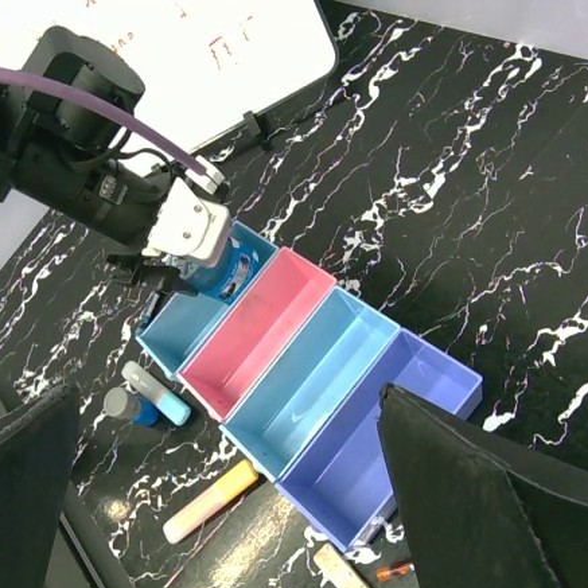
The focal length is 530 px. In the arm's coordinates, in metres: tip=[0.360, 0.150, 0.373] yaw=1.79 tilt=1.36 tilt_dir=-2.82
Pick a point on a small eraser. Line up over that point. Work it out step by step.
Small eraser: pixel (331, 564)
Spot straight below the gripper: (425, 522)
Offset right in the image ≈ -0.082 m
Offset up in the image ≈ -0.031 m
Image right, in the arm's axes = (cos(yaw), sin(yaw)) = (cos(1.79), sin(1.79)) = (-0.217, 0.976)
Image up, in the arm's axes = (-sin(yaw), cos(yaw)) = (-0.976, -0.217)
Move = offset right × image right + offset up × image up = -0.082 × (-0.217, 0.976) + (-0.031) × (-0.976, -0.217) = (0.048, -0.073) m
Goal = tip + move = (0.360, 0.150) + (0.048, -0.073) = (0.408, 0.077) m
Distance to move = √(0.048² + (-0.073)²) = 0.087 m
Lined up before the move (within 0.02 m)? 0.087 ≥ 0.02, so no
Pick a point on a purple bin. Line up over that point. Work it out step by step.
Purple bin: pixel (338, 483)
Spot straight below the gripper: (425, 522)
Offset right in the image ≈ -0.069 m
Offset up in the image ≈ 0.036 m
Image right, in the arm's axes = (cos(yaw), sin(yaw)) = (cos(1.79), sin(1.79)) = (-0.217, 0.976)
Image up, in the arm's axes = (-sin(yaw), cos(yaw)) = (-0.976, -0.217)
Move = offset right × image right + offset up × image up = -0.069 × (-0.217, 0.976) + 0.036 × (-0.976, -0.217) = (-0.020, -0.075) m
Goal = tip + move = (0.360, 0.150) + (-0.020, -0.075) = (0.340, 0.075) m
Distance to move = √((-0.020)² + (-0.075)²) = 0.078 m
Lined up before the move (within 0.02 m)? 0.078 ≥ 0.02, so no
